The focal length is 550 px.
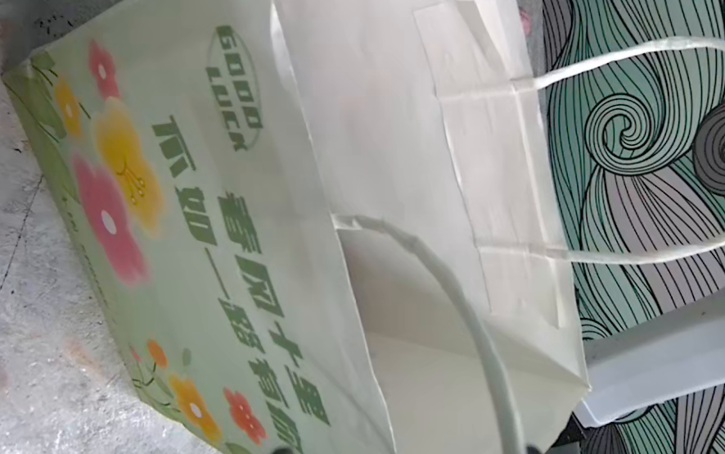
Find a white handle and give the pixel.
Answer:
[484, 357]

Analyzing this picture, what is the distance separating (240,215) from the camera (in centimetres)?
18.3

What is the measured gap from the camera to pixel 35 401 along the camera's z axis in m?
0.350

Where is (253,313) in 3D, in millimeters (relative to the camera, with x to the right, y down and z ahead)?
(-38, 28, 206)

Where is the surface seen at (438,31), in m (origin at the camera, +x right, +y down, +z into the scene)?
(0.034, -0.081, 0.234)

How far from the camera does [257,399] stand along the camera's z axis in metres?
0.245

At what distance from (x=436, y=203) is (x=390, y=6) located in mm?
96

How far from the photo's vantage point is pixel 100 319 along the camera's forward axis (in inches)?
14.56

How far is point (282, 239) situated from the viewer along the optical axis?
170 mm

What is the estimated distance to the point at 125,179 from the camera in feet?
0.800

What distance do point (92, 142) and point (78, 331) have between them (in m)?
0.151

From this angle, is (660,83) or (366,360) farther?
(660,83)

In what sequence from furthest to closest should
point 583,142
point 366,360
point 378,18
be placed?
1. point 583,142
2. point 378,18
3. point 366,360

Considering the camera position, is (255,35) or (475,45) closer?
(255,35)

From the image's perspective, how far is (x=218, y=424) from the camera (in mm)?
295

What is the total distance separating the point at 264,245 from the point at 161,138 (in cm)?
5.9

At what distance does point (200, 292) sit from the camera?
0.234m

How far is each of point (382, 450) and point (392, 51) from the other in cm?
16.3
